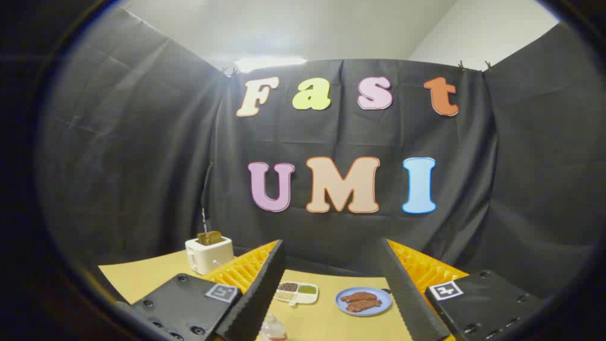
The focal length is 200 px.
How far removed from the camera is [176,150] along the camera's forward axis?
1.197 m

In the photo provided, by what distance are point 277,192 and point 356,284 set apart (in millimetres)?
684

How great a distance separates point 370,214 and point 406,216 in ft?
0.581

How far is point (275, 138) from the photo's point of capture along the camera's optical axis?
1.140 m

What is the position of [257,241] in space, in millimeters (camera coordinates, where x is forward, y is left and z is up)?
(1129, 296, -501)

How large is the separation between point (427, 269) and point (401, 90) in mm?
1089

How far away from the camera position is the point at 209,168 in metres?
1.359

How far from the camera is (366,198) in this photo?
885 mm

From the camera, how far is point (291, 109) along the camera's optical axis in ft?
3.706

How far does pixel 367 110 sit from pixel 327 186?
503 mm

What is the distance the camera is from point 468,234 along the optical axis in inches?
25.38

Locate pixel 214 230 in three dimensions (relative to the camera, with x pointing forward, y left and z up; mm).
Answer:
(1315, 688, -508)

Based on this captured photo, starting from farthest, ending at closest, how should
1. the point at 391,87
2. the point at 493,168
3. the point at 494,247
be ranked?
1. the point at 391,87
2. the point at 493,168
3. the point at 494,247

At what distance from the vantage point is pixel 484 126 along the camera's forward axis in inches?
25.59

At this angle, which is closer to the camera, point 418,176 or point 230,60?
point 418,176

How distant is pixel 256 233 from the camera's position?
1136 mm

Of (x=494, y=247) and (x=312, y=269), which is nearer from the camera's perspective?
(x=494, y=247)

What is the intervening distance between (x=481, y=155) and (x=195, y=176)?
1806mm

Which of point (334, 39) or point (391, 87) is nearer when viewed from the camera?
point (391, 87)

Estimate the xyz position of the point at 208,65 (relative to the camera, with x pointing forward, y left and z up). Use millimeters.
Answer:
(1259, 834, 957)

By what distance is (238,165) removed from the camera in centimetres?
124.4

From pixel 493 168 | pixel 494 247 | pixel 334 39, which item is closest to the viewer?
pixel 494 247

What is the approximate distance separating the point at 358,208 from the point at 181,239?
130.7 cm
